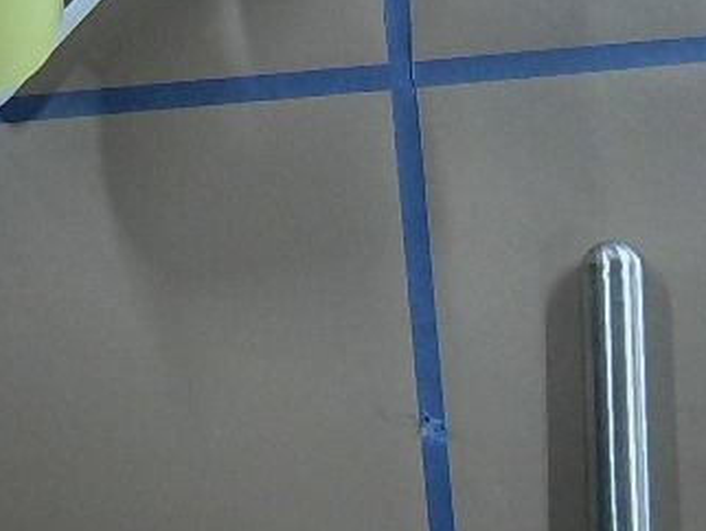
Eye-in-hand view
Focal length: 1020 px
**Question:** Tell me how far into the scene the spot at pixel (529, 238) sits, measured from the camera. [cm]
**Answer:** 38.7 cm

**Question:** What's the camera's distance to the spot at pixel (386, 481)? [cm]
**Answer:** 38.5 cm

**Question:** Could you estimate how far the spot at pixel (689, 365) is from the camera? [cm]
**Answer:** 38.3 cm

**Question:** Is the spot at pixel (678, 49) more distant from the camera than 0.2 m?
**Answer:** yes

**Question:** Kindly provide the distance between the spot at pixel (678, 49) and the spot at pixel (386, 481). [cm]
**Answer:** 19.8 cm

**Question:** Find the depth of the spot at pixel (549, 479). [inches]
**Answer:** 15.1 in

